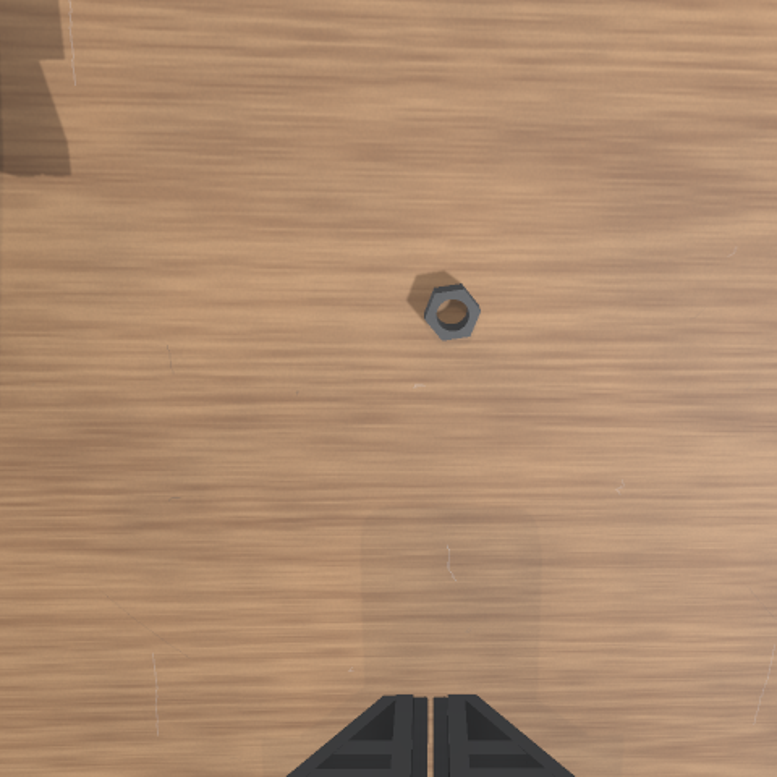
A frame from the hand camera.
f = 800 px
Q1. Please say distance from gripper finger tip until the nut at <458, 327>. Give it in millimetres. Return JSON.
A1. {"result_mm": 119}

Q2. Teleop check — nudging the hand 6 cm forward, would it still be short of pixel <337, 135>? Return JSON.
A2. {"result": true}

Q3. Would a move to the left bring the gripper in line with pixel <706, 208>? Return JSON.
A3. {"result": false}

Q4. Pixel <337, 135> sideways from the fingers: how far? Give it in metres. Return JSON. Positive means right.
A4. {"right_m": -0.023}

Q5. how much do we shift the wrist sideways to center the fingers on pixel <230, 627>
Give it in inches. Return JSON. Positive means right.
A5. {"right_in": -2.4}

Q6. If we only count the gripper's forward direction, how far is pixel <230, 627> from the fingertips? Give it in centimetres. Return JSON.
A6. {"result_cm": 12.3}

